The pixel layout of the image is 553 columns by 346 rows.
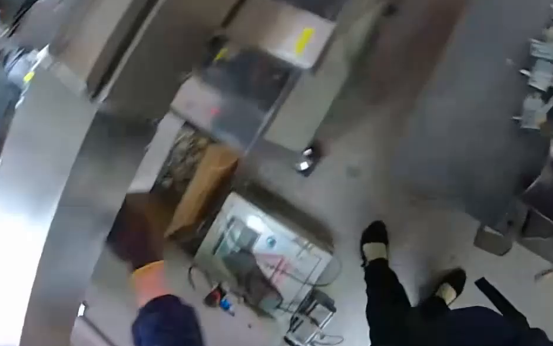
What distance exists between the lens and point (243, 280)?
119.7cm

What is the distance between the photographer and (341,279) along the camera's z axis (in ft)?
4.148

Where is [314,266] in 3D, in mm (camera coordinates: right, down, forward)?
(124, 324, 1212)

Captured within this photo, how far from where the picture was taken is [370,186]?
131.8 cm

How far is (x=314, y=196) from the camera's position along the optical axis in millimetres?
1321

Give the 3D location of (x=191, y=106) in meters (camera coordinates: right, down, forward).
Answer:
(-0.173, -0.130, 0.710)

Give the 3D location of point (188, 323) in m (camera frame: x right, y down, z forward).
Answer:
(-0.124, 0.210, 0.464)

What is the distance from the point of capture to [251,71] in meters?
0.671

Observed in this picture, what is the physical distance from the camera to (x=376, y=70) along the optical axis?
3.858 feet

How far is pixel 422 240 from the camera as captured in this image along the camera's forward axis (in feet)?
4.225

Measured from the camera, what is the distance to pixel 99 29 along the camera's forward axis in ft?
1.105

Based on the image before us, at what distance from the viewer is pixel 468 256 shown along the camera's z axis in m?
1.214
